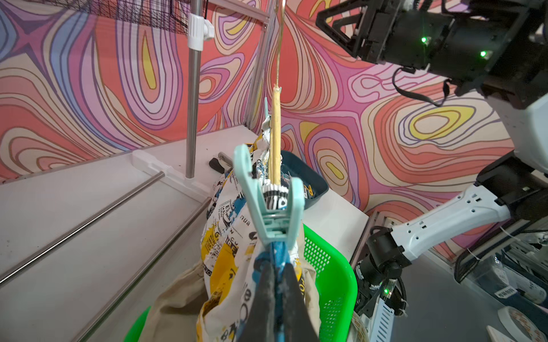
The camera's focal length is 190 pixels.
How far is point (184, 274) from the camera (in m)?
0.295
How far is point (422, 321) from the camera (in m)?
0.478
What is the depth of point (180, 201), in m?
0.536
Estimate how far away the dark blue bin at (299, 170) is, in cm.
74.0
